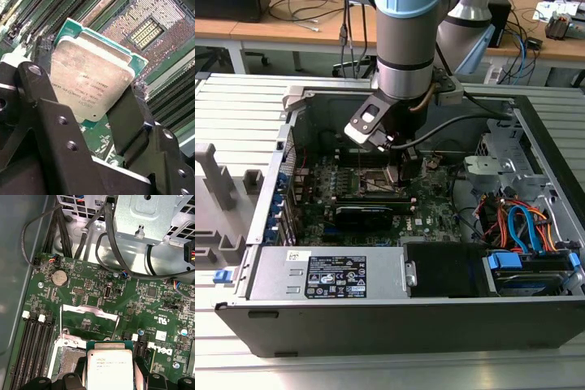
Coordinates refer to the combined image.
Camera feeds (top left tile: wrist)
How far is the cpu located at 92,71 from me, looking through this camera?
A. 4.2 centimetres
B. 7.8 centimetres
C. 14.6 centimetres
C
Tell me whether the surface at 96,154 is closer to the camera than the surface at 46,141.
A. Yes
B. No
B
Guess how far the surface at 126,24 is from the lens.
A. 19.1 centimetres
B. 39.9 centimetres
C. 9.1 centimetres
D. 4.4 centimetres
A
